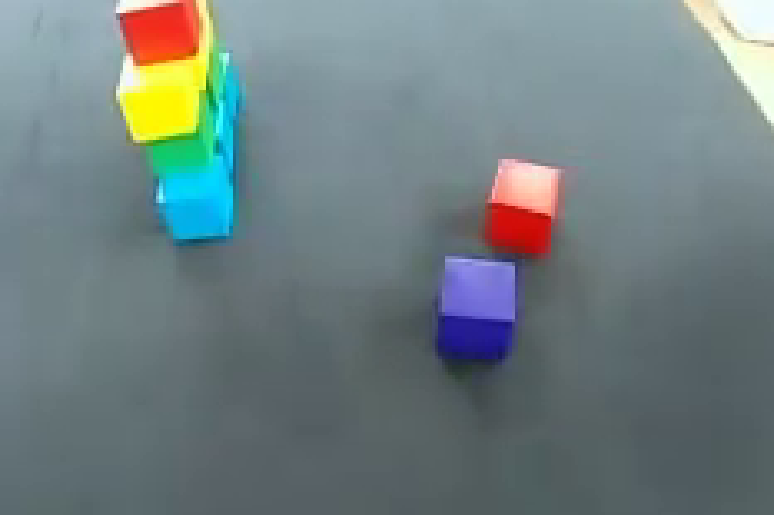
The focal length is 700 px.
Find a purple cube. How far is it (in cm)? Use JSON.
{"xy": [480, 290], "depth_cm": 27.9}
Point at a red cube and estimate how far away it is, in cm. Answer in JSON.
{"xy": [164, 8], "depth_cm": 26.4}
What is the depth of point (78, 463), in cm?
29.0
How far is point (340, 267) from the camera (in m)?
0.33
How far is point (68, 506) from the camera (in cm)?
28.0
